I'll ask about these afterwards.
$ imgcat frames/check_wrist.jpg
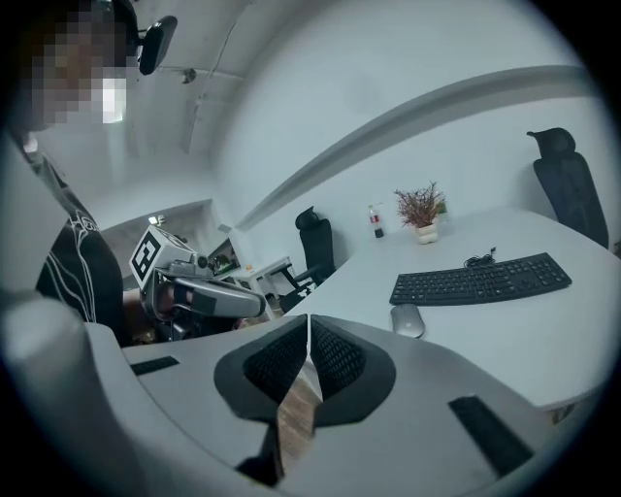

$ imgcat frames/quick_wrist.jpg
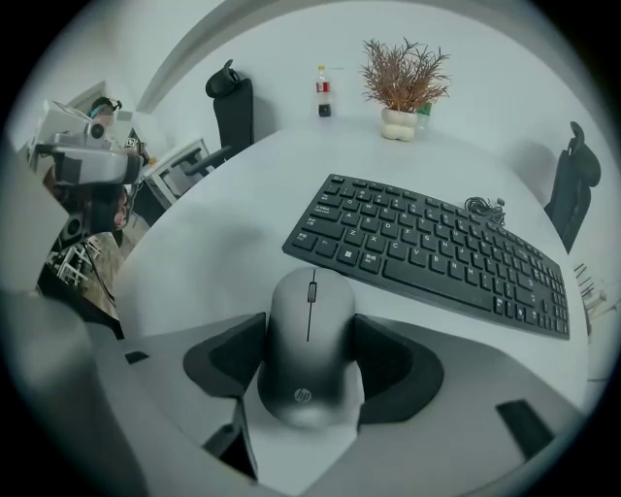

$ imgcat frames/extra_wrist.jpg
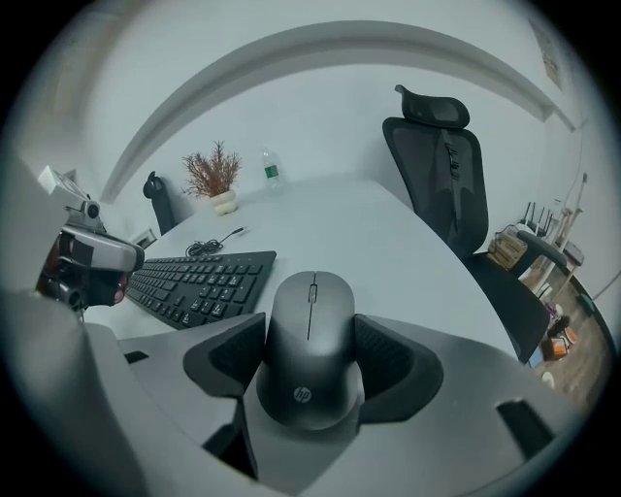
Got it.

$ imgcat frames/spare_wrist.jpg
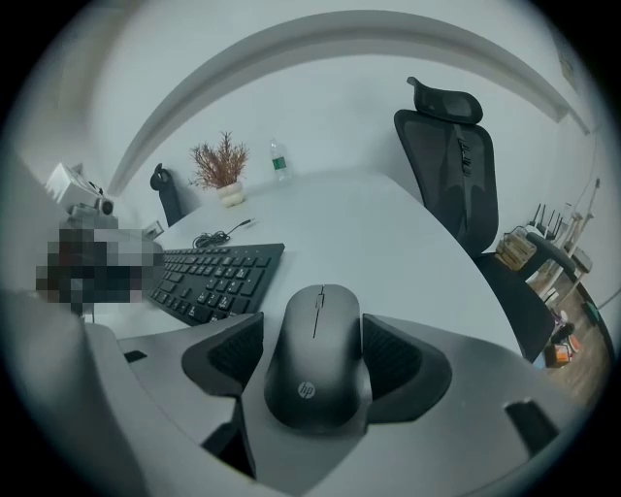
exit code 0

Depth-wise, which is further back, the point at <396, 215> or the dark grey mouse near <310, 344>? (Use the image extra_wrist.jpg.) The point at <396, 215>.
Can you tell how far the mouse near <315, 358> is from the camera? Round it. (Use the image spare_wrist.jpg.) Approximately 3 in.
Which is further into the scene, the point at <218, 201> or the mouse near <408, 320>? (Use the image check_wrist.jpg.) The point at <218, 201>.
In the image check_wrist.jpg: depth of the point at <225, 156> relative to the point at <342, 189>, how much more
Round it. Just about 29 in.
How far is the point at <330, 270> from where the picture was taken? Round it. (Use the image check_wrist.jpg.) That's 48 in.
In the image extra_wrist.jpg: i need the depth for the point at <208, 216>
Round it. Somewhere near 23 in.
